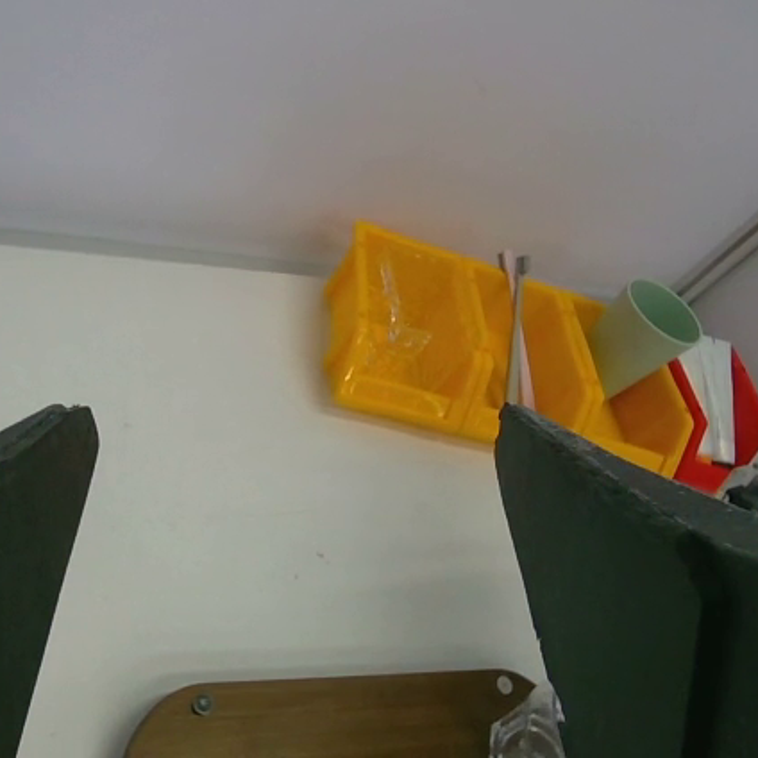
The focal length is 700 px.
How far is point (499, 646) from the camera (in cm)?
52.9
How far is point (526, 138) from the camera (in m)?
0.679
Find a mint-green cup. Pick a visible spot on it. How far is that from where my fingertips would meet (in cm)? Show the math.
Where the fingertips would meet: at (289, 421), depth ≈ 14.9 cm
Mint-green cup: at (644, 331), depth ≈ 66.5 cm
Ahead = object depth - fingertip depth = 66.5 - 14.9 = 51.6 cm
Right of the fingertips ≈ 34.0 cm
Down from the fingertips ≈ -2.2 cm
Distance = sqrt(ahead^2 + right^2 + down^2) = sqrt(51.6^2 + 34.0^2 + (-2.2)^2) = 61.8 cm
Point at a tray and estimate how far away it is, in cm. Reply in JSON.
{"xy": [324, 714], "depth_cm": 42.4}
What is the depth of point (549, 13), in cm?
57.1
